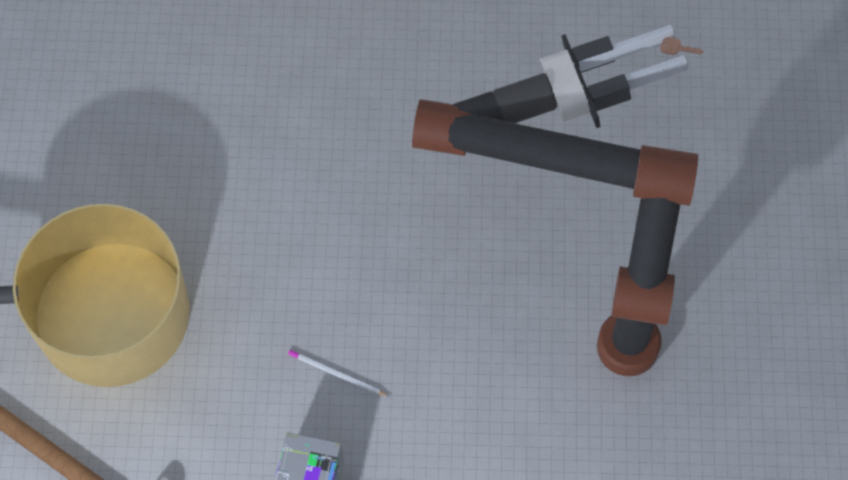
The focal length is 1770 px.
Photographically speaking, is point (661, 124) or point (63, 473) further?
point (661, 124)

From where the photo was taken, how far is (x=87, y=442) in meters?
2.162

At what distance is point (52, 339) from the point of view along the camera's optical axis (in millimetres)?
2211

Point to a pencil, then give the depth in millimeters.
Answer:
(336, 373), 2189 millimeters

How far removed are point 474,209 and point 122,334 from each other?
47.4 cm

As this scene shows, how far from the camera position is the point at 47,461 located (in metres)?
2.132

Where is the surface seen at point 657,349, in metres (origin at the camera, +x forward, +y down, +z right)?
(2.170, 0.134, 0.286)

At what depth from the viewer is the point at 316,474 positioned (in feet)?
6.781

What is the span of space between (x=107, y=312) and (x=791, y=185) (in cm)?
89.1

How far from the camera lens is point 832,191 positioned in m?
2.290

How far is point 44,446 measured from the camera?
2.134m

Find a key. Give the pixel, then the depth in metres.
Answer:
[676,46], 2.116 metres

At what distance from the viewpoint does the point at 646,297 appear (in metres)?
2.014

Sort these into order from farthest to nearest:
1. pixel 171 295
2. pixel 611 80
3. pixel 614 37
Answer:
pixel 614 37 > pixel 171 295 > pixel 611 80

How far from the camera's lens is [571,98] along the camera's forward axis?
208.9 cm

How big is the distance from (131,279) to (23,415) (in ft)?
0.709

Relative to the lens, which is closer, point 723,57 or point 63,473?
point 63,473

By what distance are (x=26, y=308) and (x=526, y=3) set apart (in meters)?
0.782

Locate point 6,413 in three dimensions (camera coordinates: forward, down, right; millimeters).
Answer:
(2153, 211, -508)
